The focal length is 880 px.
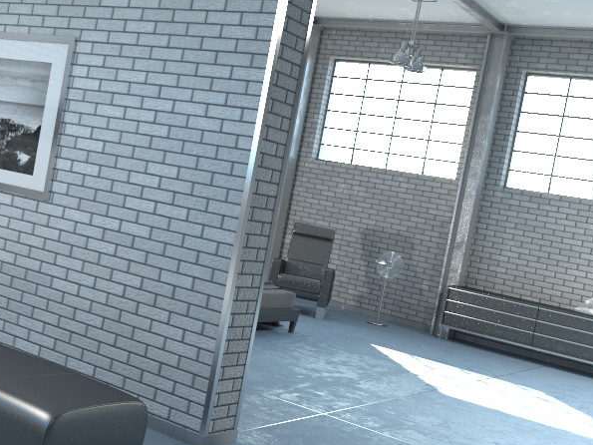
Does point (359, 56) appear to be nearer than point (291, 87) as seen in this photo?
No

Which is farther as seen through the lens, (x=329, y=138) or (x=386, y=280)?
(x=329, y=138)

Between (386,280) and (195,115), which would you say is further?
(386,280)

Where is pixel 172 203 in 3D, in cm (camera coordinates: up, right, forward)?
(11, -68, 485)

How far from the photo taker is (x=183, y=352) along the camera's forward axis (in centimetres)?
473

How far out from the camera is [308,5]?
477cm

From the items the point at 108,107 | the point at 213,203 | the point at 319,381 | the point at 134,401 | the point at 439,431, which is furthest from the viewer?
the point at 319,381

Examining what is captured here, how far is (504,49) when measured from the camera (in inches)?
444

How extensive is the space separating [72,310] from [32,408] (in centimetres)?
155

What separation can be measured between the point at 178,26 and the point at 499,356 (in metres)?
6.99

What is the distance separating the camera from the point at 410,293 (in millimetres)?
11962

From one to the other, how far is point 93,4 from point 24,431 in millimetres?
2739

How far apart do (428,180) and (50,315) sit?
24.6 ft

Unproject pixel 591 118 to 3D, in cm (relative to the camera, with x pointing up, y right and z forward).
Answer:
(127, 358, 1113)

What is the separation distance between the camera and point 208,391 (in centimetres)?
462

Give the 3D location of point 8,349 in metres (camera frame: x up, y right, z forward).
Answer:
(-0.66, -1.49, 4.48)

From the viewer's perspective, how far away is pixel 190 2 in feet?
16.0

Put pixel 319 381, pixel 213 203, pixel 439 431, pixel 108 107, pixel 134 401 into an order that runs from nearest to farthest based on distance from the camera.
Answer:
1. pixel 134 401
2. pixel 213 203
3. pixel 108 107
4. pixel 439 431
5. pixel 319 381

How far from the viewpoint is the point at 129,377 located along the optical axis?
16.1 feet

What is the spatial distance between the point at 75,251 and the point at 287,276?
5.78 meters

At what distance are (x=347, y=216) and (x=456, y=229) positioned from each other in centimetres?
170

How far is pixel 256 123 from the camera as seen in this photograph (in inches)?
181

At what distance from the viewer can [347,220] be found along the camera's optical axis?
12.5 m
